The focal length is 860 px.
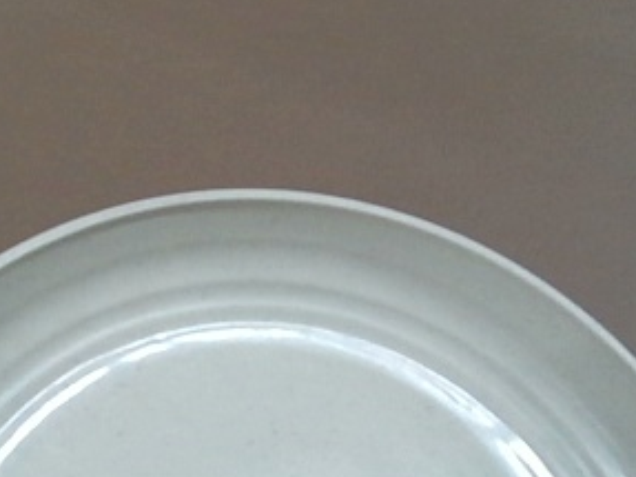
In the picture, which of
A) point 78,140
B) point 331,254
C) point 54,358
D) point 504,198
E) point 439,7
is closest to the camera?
point 54,358

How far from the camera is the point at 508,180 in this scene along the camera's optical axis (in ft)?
0.862

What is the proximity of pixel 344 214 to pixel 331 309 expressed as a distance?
0.076 feet

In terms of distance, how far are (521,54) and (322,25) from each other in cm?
6.7

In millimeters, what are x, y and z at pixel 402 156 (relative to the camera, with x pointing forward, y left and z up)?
(259, -24, 23)

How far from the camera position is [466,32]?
29.7 centimetres

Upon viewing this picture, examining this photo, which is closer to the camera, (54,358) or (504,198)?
(54,358)

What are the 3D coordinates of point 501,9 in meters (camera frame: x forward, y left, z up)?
(0.308, -0.061, 0.076)

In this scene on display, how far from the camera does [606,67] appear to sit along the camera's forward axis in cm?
30.2

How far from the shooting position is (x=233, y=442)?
191 millimetres

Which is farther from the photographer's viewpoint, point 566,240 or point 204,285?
point 566,240

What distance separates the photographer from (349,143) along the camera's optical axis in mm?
257

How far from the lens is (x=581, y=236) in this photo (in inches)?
10.09

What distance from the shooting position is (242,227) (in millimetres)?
206

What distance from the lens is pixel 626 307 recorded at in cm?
24.5

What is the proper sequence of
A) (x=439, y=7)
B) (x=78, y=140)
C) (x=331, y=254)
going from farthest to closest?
(x=439, y=7) → (x=78, y=140) → (x=331, y=254)

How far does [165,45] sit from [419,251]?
10.7cm

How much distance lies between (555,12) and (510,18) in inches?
0.72

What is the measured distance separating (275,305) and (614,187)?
0.121 metres

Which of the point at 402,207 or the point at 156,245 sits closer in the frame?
the point at 156,245

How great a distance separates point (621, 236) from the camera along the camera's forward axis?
26.0 cm

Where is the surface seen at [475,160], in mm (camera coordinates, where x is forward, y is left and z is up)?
(265, -46, 22)
